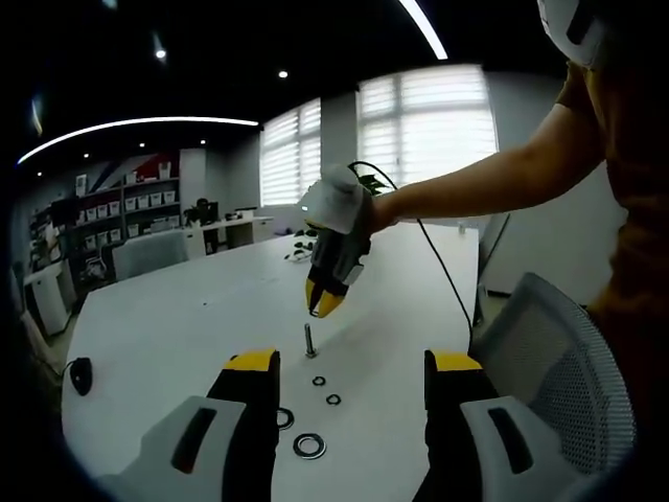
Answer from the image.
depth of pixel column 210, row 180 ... 4.38 metres.
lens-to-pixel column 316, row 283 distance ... 0.32 metres.
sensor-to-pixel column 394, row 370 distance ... 0.30 metres.
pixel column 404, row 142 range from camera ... 2.33 metres.
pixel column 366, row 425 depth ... 0.20 metres.
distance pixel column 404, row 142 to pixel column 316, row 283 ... 2.56 metres.
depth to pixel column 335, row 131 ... 2.80 metres.
